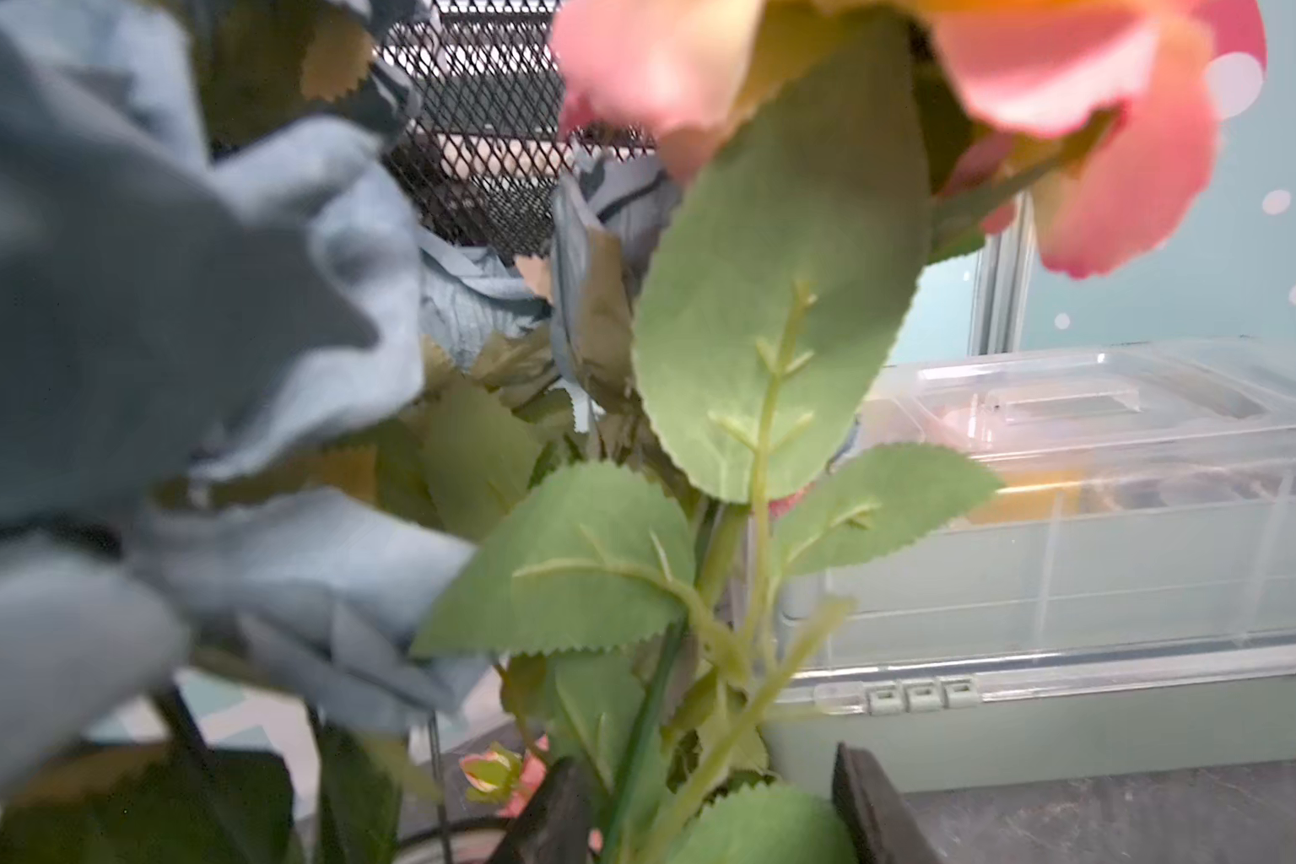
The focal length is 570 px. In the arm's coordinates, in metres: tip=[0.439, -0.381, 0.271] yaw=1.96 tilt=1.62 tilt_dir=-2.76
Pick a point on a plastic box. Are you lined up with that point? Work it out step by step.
Plastic box: at (1244, 515)
Where the gripper would land if lowered vertically: (710, 794)
Offset right in the picture ≈ 0.255 m
Offset up in the picture ≈ 0.180 m
Picture right, in the arm's axes = (cos(yaw), sin(yaw)) = (cos(1.96), sin(1.96)) = (-0.379, 0.925)
Picture up, in the arm's axes = (-sin(yaw), cos(yaw)) = (-0.925, -0.379)
Move = offset right · picture right + offset up · picture up = 0.255 · (-0.379, 0.925) + 0.180 · (-0.925, -0.379) = (-0.263, 0.168) m
Goal = tip + move = (0.439, -0.381) + (-0.263, 0.168) = (0.176, -0.213) m
Distance to move = √((-0.263)² + 0.168²) = 0.312 m
Lined up (within 0.02 m)? 0.312 ≥ 0.02, so no
